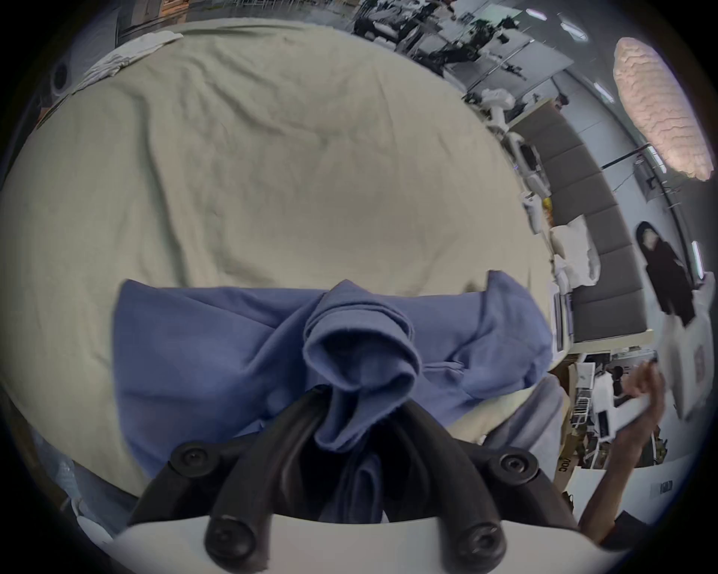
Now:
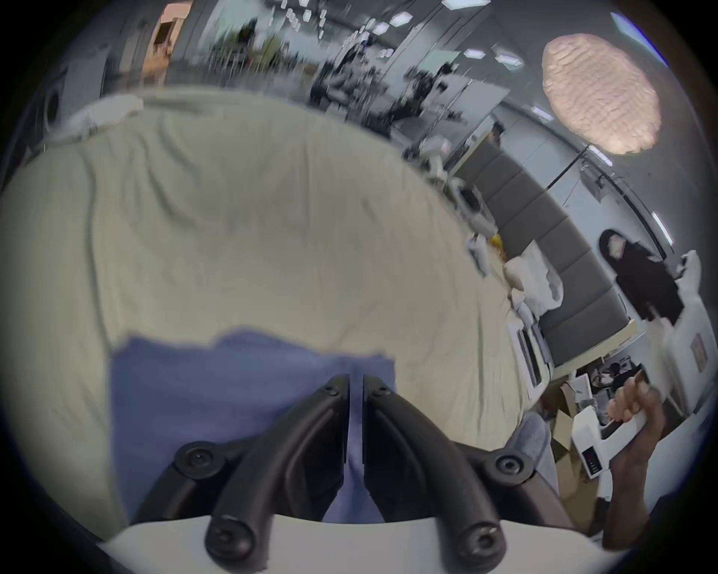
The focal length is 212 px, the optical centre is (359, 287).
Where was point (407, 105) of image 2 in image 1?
[463, 49]
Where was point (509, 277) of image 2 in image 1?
[553, 242]
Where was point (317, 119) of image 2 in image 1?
[379, 49]
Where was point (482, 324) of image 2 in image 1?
[530, 278]
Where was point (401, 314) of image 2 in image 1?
[473, 249]
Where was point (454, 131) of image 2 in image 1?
[512, 84]
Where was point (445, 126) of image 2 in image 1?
[502, 77]
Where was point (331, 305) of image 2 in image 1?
[421, 228]
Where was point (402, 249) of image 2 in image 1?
[473, 190]
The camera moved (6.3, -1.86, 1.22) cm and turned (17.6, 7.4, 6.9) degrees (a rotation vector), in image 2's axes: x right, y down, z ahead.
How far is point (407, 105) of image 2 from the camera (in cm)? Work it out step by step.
Same point in image 1: (463, 49)
Lens distortion: too large to triangulate
Depth ≈ 186.7 cm
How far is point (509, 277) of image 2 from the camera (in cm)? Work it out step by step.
Same point in image 1: (553, 242)
Lens distortion: too large to triangulate
Depth ≈ 62.9 cm
